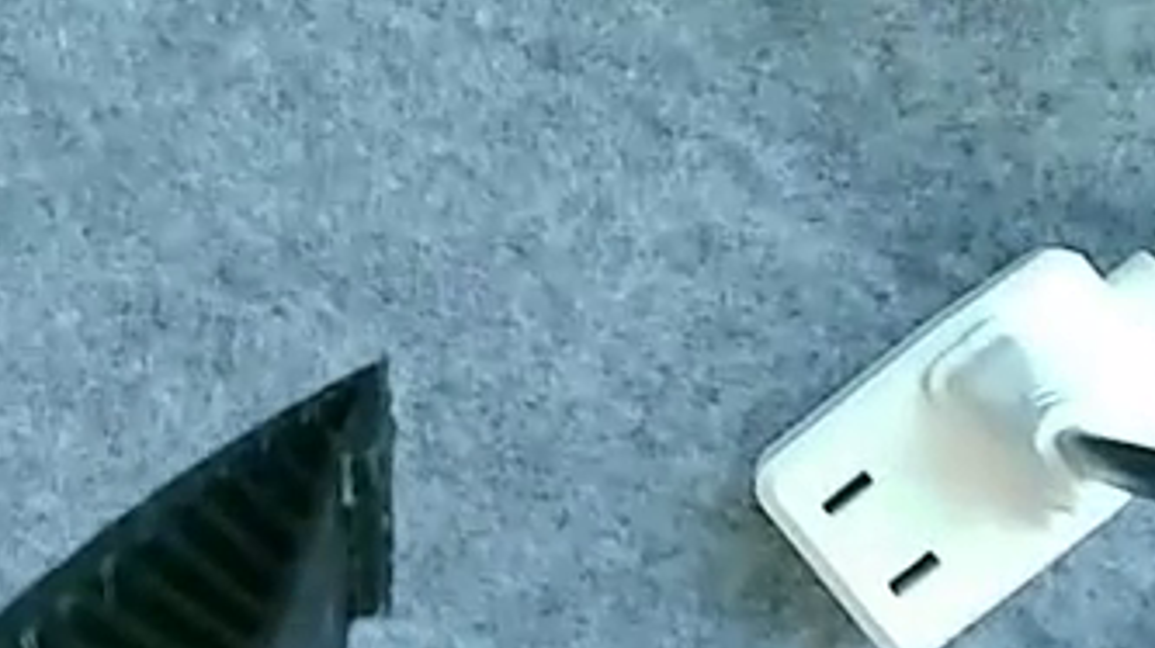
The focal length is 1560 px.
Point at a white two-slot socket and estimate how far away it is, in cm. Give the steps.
Pixel: (913, 500)
Opposite edges: (923, 335), (1084, 540)
Size in the image = sqrt((1084 - 923)**2 + (540 - 335)**2) = 261 px
Actual size ~ 2.9 cm
Depth = focal length * actual size / size in the image = 1560 * 2.9 / 261 = 17.3 cm
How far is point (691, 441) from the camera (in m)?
0.208
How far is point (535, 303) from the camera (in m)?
0.212
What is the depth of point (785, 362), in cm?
20.7
